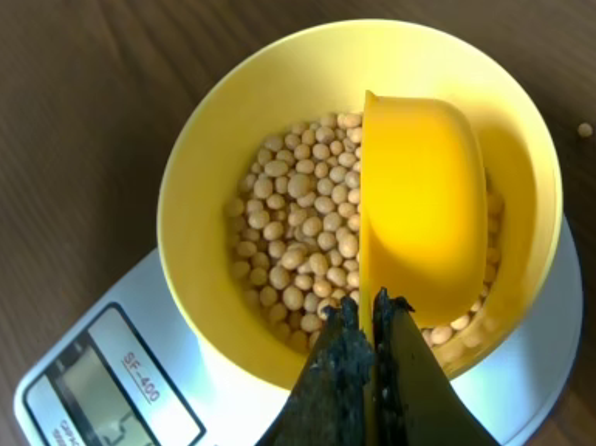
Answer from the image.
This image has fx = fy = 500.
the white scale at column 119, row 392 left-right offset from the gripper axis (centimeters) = left: 9.3
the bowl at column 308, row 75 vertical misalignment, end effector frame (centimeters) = up: 2.7
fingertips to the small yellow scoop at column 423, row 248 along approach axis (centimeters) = 2.2
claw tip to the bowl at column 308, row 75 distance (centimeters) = 11.1
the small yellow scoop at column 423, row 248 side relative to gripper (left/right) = right
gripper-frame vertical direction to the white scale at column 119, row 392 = down
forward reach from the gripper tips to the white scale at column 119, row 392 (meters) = 0.071
